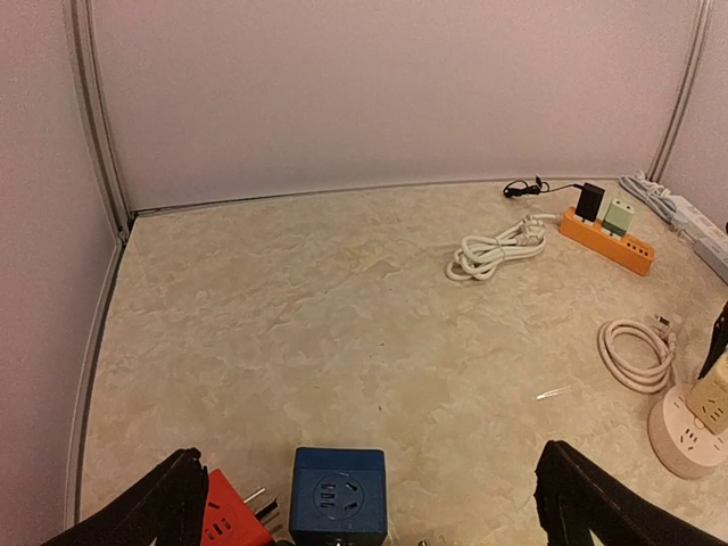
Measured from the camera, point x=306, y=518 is 21 centimetres away.
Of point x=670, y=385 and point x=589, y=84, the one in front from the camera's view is point x=670, y=385.
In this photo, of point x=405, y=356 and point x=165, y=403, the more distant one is point x=405, y=356.
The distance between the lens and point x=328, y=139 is 59 centimetres.
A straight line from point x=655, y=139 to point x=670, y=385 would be 74 centimetres long.
